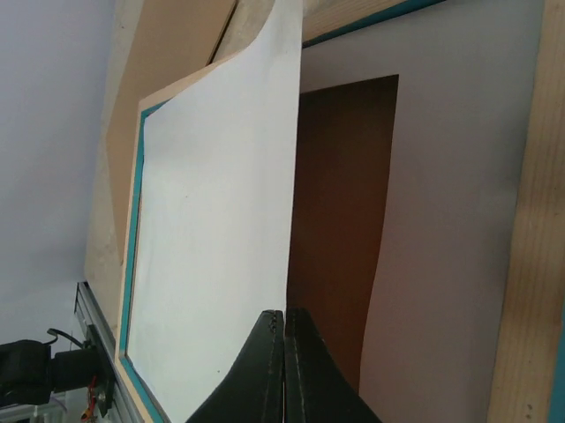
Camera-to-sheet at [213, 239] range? 270 mm
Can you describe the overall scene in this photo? A dark two-fingered gripper points into a view of pale, flat panels or sheets edged with light wood and teal strips. A dark brown rectangular area shows near the middle. At the lower left there is some black equipment with a cable and a metal rail, beside a plain greyish area.
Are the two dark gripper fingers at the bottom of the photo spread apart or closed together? They look closed together, with their inner edges meeting.
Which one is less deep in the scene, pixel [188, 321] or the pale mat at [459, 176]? the pale mat at [459, 176]
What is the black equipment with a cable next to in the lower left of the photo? It is next to a metal rail.
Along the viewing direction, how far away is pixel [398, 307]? 153 mm
